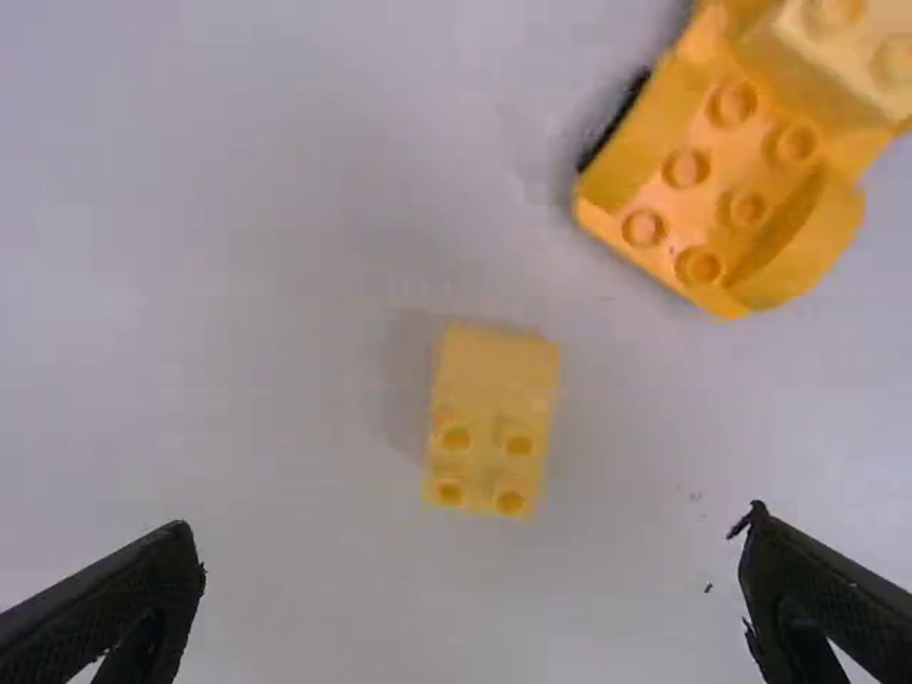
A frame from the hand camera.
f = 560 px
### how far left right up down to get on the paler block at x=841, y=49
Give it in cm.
7.3 cm to the right / 7.8 cm up

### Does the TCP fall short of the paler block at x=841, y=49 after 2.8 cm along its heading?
Yes

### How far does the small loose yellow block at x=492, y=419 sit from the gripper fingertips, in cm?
5.8 cm

